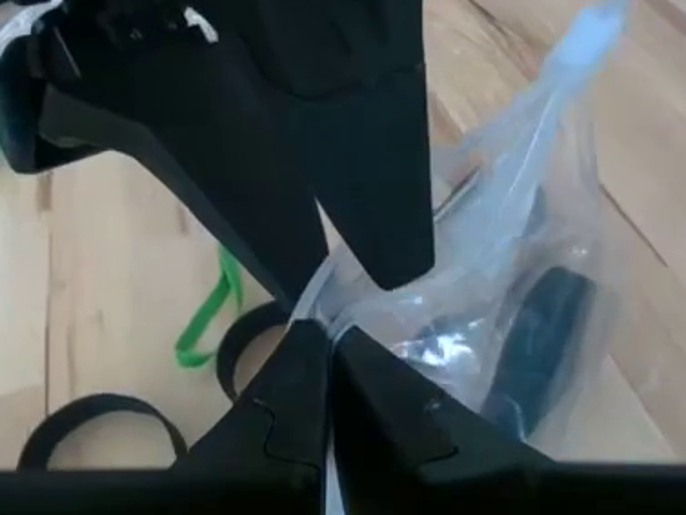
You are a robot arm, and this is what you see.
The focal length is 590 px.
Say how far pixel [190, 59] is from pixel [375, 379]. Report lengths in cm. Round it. 10 cm
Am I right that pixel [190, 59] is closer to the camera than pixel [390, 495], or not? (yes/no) no
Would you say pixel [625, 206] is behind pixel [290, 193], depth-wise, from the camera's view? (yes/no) yes
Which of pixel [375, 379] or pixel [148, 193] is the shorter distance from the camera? pixel [375, 379]
